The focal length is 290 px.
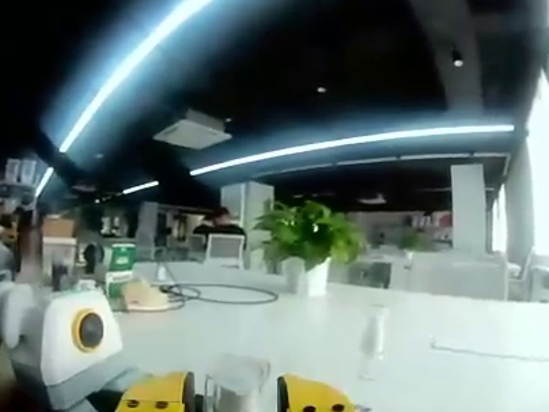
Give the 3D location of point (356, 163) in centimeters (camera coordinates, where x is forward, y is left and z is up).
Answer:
(454.5, -134.3, 70.1)

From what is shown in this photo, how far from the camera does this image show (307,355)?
0.426m

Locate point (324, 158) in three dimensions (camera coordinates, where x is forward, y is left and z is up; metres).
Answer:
(4.550, -0.801, 0.770)

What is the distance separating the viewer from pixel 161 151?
4.446 meters

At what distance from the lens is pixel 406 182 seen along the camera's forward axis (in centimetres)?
485.9

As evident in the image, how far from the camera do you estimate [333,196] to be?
5.208 meters

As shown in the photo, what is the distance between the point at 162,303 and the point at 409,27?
267.6 centimetres

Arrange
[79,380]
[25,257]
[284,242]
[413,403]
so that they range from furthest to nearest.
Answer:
[284,242]
[25,257]
[413,403]
[79,380]

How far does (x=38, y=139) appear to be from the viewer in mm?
3413

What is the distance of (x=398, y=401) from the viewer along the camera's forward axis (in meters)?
0.262

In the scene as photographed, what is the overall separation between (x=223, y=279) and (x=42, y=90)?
3351 mm

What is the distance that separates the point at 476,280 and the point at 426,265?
0.236m

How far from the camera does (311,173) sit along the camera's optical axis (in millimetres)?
4973

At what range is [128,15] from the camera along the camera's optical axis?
1822 millimetres

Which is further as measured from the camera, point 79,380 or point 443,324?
point 443,324

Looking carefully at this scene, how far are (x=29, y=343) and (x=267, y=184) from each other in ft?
17.105

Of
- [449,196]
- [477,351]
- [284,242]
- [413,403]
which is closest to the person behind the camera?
[413,403]

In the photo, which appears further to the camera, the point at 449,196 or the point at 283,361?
the point at 449,196

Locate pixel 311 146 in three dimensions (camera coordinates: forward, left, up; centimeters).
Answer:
(411.8, -55.0, 87.4)

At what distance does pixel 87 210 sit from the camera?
482.5 cm

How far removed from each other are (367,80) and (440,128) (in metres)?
1.260

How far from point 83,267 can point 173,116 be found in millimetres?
3097

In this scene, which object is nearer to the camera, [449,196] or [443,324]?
[443,324]
